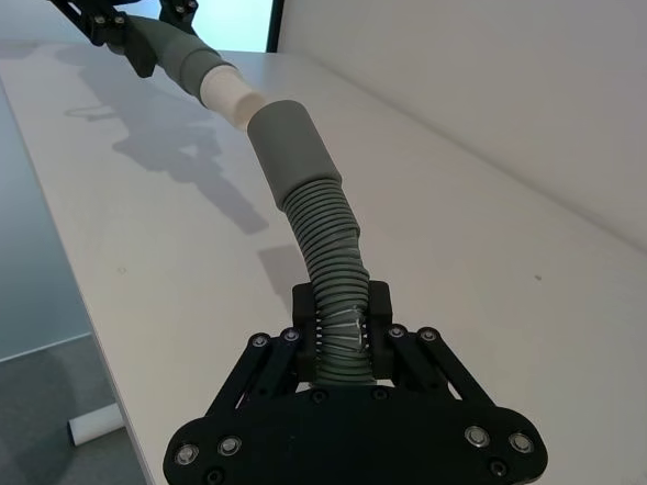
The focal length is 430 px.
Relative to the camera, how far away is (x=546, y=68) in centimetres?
48.4

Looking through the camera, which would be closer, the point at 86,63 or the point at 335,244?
the point at 335,244

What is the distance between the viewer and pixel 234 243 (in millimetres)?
322

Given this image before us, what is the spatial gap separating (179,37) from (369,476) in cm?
23.8

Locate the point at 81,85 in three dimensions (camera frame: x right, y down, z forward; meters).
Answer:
(-0.280, -0.183, 0.495)

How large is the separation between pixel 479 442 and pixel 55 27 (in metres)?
0.813

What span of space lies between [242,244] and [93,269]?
10.0 centimetres

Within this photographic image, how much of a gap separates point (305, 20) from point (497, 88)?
1.354 feet

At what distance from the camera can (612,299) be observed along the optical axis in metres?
0.326

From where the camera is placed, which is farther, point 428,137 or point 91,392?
point 91,392

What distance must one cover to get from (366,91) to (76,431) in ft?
2.757

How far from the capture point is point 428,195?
439mm

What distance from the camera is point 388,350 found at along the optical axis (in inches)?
5.95

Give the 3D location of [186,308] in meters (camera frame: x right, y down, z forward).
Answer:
(-0.084, 0.041, 0.264)

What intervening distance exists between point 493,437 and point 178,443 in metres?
0.076

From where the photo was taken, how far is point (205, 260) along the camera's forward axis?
0.302m

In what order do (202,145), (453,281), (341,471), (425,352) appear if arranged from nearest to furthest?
1. (341,471)
2. (425,352)
3. (453,281)
4. (202,145)

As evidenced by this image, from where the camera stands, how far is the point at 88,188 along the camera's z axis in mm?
342

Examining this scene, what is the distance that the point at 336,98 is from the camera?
0.646 metres

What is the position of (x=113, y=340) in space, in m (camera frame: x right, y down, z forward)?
(-0.115, 0.054, 0.236)

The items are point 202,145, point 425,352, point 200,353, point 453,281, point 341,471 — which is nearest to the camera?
point 341,471

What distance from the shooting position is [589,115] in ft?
1.523

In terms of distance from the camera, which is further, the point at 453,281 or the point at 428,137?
the point at 428,137
